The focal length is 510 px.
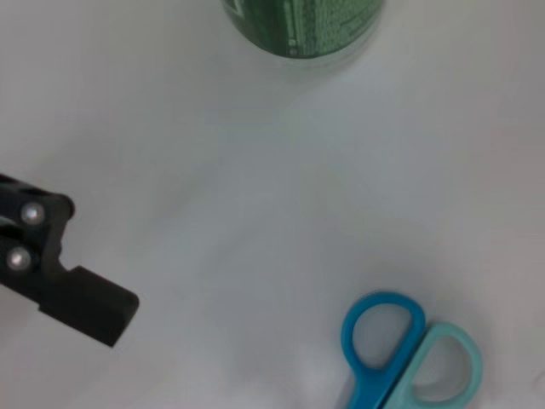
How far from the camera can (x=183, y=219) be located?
0.674 ft

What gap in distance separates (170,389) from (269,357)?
4.1 centimetres

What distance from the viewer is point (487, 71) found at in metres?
0.198

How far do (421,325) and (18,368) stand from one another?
160 mm

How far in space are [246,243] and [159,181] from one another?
0.043m

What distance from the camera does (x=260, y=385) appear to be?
20.1 centimetres

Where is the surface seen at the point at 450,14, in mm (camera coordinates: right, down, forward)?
(66, -73, 199)

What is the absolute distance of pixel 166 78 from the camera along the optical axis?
208 mm

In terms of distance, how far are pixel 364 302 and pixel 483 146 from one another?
0.245ft

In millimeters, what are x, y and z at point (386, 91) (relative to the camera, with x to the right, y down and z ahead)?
(42, -44, 201)

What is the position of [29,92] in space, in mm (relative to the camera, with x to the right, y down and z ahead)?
(-101, -46, 212)

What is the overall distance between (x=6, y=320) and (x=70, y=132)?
0.263 feet

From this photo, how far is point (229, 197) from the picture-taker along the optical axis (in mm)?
204

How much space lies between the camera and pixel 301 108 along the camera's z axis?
0.666 feet

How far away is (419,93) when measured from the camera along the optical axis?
0.654 feet

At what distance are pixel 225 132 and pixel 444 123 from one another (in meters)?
0.085

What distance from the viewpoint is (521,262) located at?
0.638ft

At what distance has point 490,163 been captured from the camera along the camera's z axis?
19.7cm
